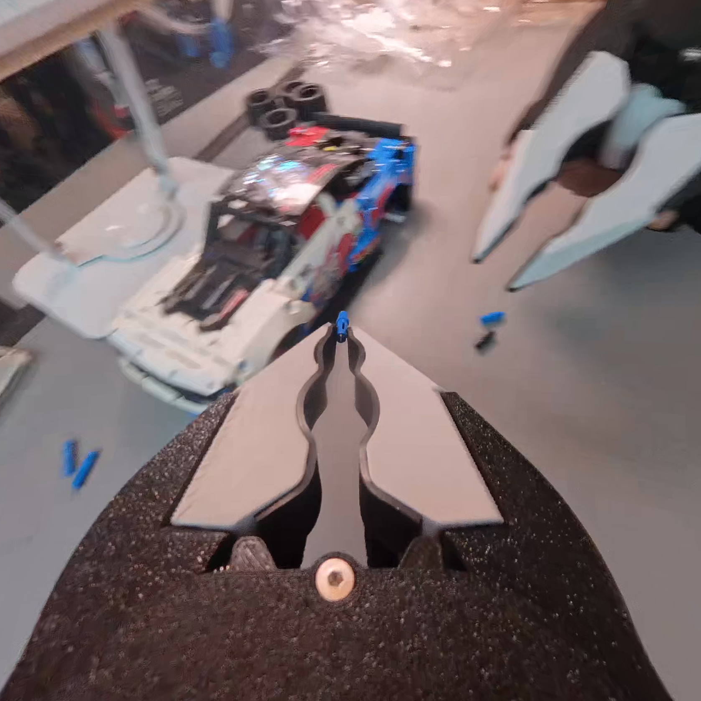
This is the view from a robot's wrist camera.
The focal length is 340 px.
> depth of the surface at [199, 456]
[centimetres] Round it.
The surface at [199, 456] is at a depth of 8 centimetres.
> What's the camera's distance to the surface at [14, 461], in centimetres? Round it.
From the viewpoint of this photo, the surface at [14, 461] is 23 centimetres away.
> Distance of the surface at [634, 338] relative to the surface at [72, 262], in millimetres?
Going straight from the surface at [72, 262] to the surface at [634, 338] covers 458 millimetres.
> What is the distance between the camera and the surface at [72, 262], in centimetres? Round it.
The distance from the camera to the surface at [72, 262] is 32 centimetres.
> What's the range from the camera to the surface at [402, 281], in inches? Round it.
Relative to the camera, the surface at [402, 281] sits at a depth of 10 inches.
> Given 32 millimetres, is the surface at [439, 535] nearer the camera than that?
no
